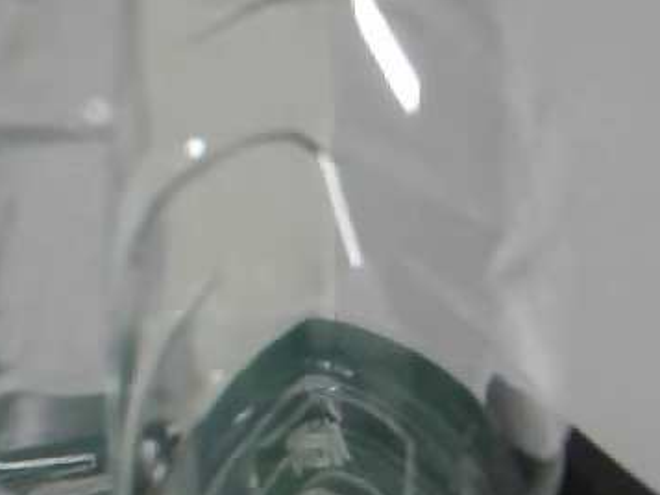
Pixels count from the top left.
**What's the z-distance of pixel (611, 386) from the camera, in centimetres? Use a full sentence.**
Seen from the camera, pixel (611, 386) lies at a depth of 35.3 cm.

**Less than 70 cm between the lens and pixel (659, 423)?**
yes

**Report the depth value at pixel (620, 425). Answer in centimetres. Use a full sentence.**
The range from the camera to pixel (620, 425) is 35.0 cm.

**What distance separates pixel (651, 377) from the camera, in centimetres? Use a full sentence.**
From where the picture was taken, pixel (651, 377) is about 35.4 cm away.

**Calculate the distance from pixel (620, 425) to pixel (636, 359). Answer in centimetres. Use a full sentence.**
Pixel (620, 425) and pixel (636, 359) are 2.6 cm apart.

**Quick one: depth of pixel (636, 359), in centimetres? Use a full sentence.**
Pixel (636, 359) appears at a camera distance of 35.6 cm.

